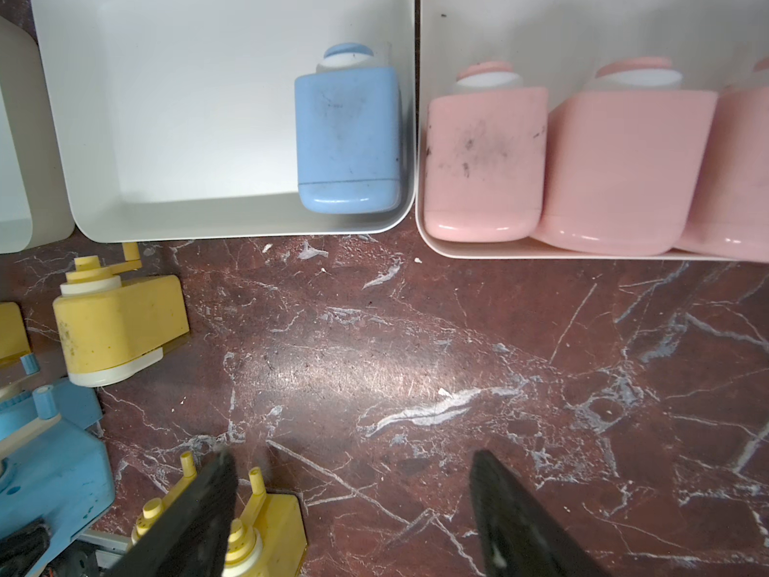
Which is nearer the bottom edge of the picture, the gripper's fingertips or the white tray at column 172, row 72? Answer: the gripper's fingertips
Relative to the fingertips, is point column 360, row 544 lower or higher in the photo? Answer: lower
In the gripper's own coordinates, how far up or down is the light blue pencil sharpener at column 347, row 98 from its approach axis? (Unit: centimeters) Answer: up: 9.1 cm
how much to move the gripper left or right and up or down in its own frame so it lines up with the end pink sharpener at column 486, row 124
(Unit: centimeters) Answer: right: 6.0 cm / up: 8.1 cm
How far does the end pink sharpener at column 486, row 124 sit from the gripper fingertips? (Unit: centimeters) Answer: 14.1 cm
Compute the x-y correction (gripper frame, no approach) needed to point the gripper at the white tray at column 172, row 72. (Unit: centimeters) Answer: left: 14.4 cm / up: 11.0 cm
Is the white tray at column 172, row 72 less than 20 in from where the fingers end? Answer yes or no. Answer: yes
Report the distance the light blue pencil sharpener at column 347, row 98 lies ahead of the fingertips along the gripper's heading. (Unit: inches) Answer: 4.6 in
